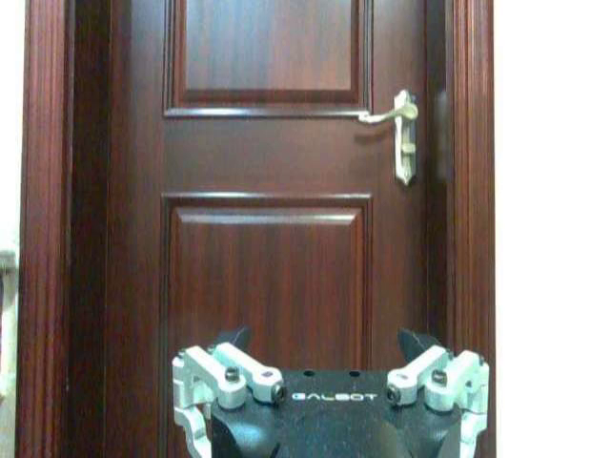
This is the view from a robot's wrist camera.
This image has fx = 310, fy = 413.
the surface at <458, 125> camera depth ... 549 millimeters.
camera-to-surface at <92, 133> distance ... 614 millimeters.
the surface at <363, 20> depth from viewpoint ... 670 millimeters.
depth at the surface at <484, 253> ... 531 millimeters.
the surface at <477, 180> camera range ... 537 millimeters.
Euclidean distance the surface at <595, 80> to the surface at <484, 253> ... 318 millimeters.
